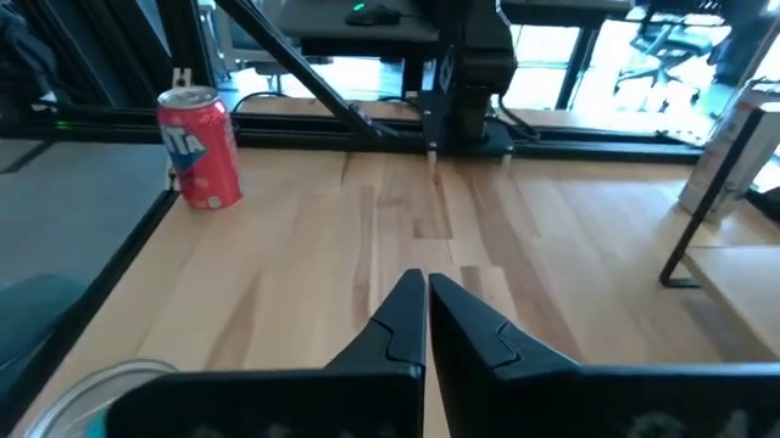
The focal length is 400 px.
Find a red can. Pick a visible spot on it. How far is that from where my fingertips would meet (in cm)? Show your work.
Where the fingertips would meet: at (436, 287), depth ≈ 10.9 cm
Red can: at (193, 116), depth ≈ 37.6 cm
Ahead = object depth − fingertip depth = 37.6 − 10.9 = 26.7 cm
Right of the fingertips ≈ -20.7 cm
Down from the fingertips ≈ -11.8 cm
Distance = √(ahead² + right² + down²) = √(26.7² + (-20.7)² + (-11.8)²) = 35.8 cm
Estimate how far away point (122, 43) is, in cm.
240.9
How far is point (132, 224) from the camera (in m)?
0.437
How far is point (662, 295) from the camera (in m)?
0.384
